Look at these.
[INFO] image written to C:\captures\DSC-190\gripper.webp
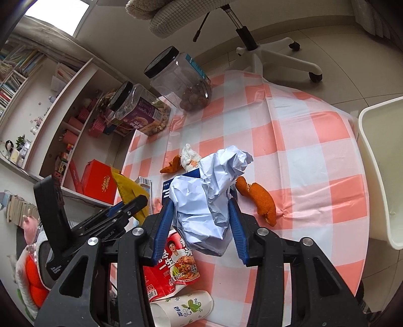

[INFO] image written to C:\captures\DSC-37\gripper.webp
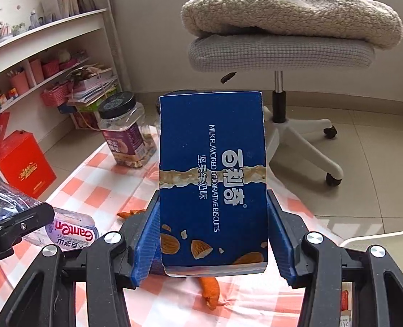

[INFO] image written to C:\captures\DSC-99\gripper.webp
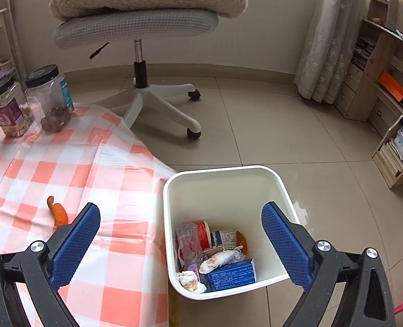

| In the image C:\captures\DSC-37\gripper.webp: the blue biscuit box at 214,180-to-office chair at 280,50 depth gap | 271 mm |
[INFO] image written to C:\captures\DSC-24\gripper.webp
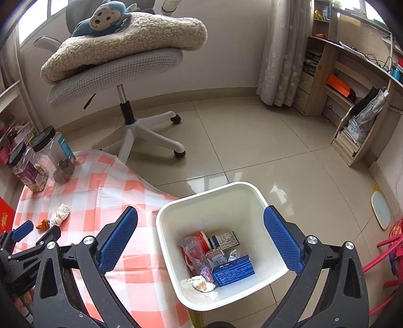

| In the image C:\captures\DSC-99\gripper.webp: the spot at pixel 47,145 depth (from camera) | 373 mm |
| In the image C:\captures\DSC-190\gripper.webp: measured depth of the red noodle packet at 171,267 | 192 mm |
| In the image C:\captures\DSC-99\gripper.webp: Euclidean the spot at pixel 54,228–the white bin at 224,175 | 328 mm |
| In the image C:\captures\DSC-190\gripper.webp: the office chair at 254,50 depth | 498 mm |
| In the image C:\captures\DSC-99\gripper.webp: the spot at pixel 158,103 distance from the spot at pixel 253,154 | 436 mm |
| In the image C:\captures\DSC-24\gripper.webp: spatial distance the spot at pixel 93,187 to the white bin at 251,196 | 391 mm |
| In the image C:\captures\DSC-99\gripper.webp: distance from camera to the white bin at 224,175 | 381 mm |
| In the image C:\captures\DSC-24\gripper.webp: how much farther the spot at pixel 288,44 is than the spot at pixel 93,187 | 362 mm |
